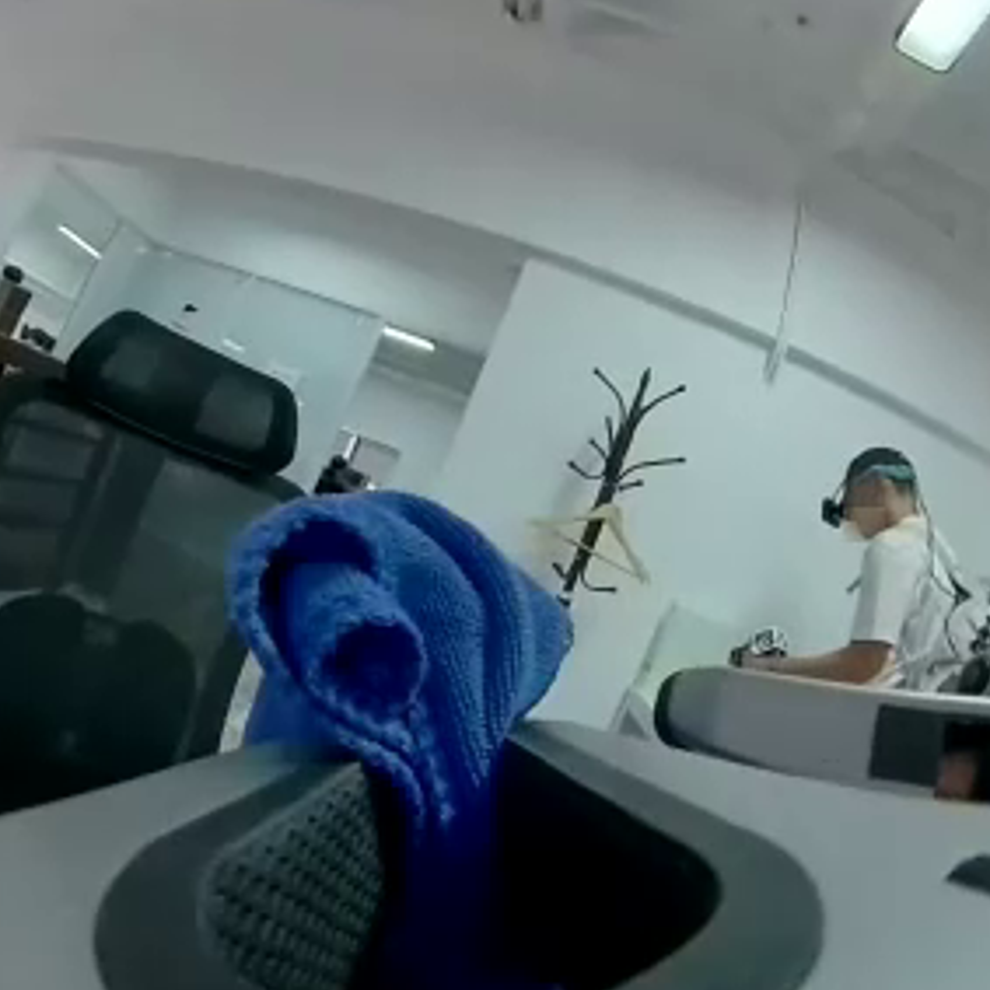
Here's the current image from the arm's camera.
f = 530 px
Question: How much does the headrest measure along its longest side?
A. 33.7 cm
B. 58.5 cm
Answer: A.

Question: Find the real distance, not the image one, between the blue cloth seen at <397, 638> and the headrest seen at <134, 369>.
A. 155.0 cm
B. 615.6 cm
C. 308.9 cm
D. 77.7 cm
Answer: D.

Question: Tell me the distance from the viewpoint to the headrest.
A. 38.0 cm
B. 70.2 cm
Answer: B.

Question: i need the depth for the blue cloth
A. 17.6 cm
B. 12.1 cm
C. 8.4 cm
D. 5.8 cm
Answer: C.

